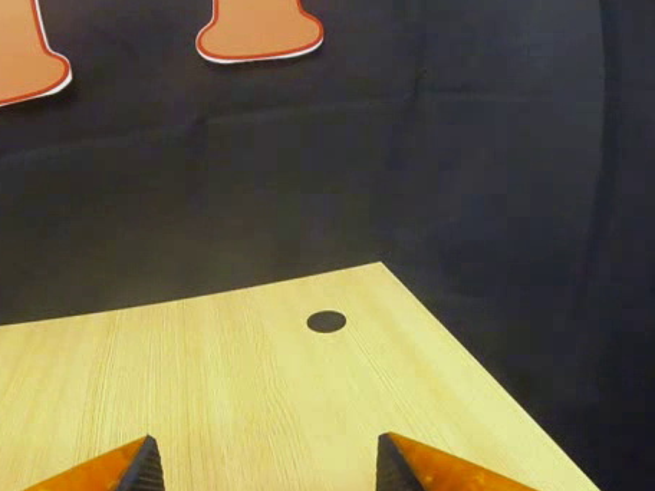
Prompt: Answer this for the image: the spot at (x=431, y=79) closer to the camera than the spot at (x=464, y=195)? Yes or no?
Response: yes

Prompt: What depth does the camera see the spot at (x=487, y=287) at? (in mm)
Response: 794

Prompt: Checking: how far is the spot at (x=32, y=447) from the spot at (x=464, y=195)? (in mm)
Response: 772

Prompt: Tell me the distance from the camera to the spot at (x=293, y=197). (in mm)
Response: 683

